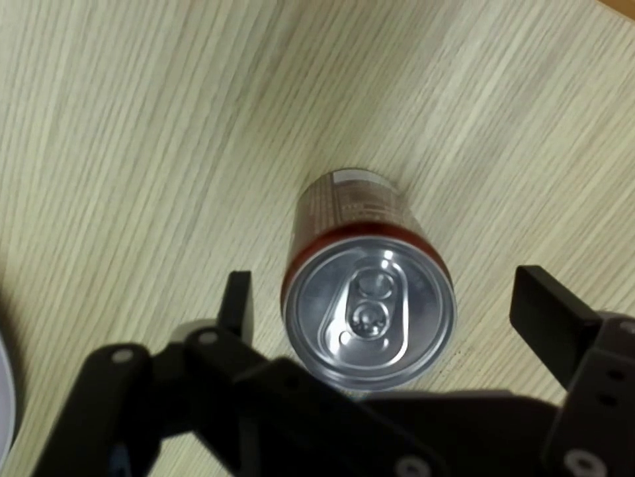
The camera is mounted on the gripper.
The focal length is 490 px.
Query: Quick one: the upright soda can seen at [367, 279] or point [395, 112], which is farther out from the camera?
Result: Point [395, 112]
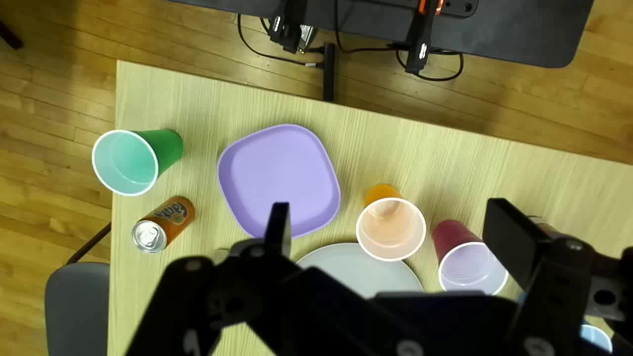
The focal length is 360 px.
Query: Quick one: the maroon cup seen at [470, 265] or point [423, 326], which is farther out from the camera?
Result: The maroon cup seen at [470, 265]
